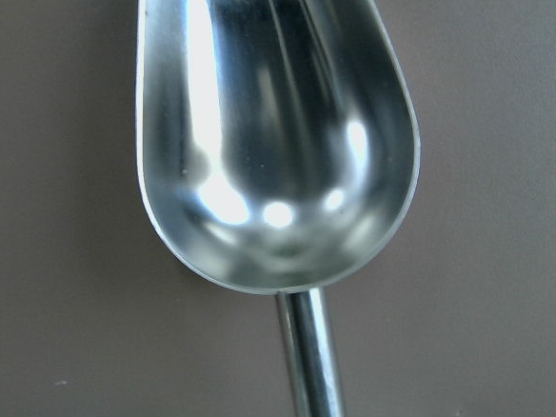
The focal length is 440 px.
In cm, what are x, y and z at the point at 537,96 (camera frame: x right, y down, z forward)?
(10.7, -4.6, 18.3)

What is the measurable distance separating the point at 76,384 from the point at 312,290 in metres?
0.130

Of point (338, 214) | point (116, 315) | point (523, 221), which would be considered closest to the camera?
point (338, 214)

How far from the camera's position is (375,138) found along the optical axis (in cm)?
16.6

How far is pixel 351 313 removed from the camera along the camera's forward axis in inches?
8.05

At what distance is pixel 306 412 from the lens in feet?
0.687

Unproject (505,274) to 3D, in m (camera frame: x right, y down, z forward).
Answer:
(0.100, 0.029, 0.196)

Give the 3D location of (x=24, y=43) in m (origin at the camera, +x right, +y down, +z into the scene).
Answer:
(-0.114, -0.074, 0.195)

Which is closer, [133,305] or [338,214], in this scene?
[338,214]

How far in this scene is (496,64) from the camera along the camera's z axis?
18.2 centimetres

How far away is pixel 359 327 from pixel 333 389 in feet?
0.105

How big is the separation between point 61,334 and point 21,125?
0.338 feet

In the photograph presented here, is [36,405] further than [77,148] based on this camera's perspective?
Yes

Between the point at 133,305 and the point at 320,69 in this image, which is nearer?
the point at 320,69

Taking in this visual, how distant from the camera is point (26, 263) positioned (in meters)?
0.212

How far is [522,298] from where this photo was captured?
0.648ft

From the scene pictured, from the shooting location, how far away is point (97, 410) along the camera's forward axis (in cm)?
22.2

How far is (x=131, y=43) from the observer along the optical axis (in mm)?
192

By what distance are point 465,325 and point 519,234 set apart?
0.047 meters

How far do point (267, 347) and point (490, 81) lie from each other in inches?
6.06

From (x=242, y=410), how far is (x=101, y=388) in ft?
0.236

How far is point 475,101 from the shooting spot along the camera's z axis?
0.185 m

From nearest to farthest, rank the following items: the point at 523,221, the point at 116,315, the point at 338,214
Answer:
the point at 338,214, the point at 523,221, the point at 116,315
